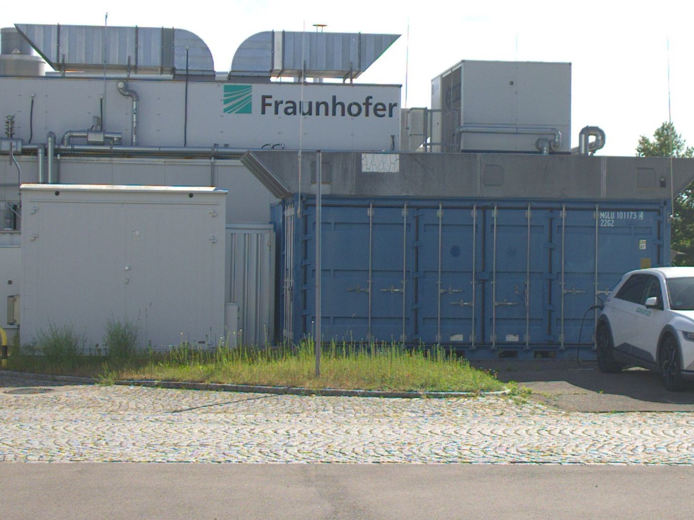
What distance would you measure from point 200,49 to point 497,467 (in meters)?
20.4

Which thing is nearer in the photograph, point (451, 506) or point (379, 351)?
point (451, 506)

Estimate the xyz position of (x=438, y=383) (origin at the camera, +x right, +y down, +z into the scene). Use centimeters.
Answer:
(116, 156, 2116)

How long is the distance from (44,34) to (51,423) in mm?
16856

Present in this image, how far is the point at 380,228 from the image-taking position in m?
26.3

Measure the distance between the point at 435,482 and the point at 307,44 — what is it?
69.9 ft

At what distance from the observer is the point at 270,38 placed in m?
32.6

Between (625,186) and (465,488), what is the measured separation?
15503 millimetres

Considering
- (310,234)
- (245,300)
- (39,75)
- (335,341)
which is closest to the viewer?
(335,341)

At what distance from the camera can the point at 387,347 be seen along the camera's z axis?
2621 centimetres

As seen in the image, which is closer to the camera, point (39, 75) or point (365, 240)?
point (365, 240)

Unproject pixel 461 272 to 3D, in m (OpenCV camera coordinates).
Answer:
(1.82, 0.20, 26.43)

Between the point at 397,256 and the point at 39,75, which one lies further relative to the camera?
the point at 39,75

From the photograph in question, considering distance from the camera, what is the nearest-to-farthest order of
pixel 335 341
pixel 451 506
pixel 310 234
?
pixel 451 506 → pixel 335 341 → pixel 310 234

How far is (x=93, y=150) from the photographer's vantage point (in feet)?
104

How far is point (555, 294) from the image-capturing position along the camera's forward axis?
2653 cm

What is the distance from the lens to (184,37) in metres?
32.4

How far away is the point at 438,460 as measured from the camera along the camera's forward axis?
1356 cm

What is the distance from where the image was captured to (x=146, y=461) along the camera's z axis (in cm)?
1308

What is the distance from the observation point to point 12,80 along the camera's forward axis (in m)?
31.8

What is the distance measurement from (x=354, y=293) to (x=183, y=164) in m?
6.82

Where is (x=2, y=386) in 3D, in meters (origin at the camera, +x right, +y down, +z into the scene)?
(-4.64, 1.69, 22.31)

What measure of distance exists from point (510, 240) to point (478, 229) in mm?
535
